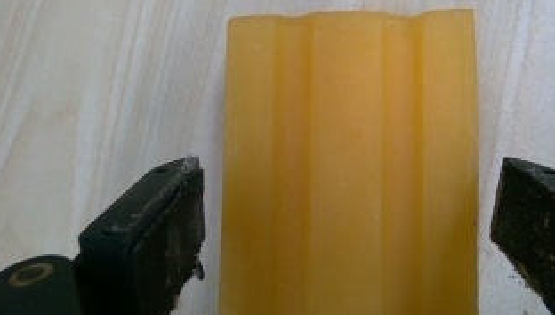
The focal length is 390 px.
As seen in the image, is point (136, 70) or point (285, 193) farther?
point (136, 70)

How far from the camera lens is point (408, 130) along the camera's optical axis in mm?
101

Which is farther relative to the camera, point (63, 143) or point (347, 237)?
point (63, 143)

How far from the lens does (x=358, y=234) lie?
10.2cm

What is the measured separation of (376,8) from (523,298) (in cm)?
11.2

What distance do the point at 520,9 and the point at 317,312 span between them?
0.121 m

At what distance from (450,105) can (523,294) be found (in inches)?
2.88

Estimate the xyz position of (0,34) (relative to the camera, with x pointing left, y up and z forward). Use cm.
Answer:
(11.1, 5.0, 16.6)

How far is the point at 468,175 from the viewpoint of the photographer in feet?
0.322

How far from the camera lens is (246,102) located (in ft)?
0.363

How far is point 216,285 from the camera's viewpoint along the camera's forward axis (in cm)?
14.3

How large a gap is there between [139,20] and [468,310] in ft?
0.494

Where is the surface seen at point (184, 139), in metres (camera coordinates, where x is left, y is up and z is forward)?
(0.034, 0.007, 0.148)

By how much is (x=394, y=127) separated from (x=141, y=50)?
0.103m

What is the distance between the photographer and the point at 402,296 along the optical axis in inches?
3.91

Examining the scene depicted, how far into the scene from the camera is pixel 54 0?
162mm

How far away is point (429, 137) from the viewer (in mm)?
100

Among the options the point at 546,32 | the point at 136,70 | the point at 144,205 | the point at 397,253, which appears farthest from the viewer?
the point at 136,70

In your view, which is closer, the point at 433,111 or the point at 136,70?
the point at 433,111

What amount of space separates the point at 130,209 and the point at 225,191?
0.127 feet

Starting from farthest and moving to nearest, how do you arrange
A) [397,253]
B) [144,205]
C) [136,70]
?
[136,70] > [397,253] > [144,205]

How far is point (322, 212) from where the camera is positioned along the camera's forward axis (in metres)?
0.104

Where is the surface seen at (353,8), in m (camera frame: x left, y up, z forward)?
(-0.028, 0.054, 0.138)
